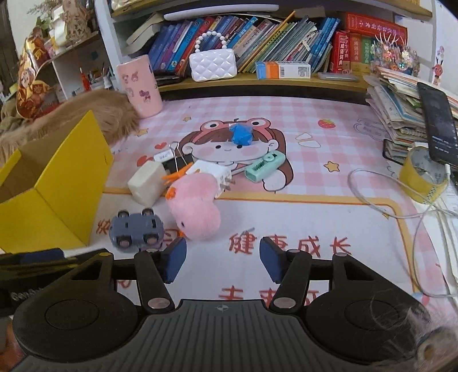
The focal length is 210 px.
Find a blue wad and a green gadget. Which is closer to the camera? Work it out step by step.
Blue wad: pixel (242, 134), depth ≈ 34.7 cm
Green gadget: pixel (264, 166), depth ≈ 29.3 cm
Depths: 29.3 < 34.7
Answer: green gadget
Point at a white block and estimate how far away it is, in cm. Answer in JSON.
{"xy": [146, 183], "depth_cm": 27.0}
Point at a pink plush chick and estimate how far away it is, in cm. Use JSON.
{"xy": [197, 209], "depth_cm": 21.7}
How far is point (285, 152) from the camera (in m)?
0.332
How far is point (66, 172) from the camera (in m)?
0.232
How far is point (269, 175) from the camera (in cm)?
29.9
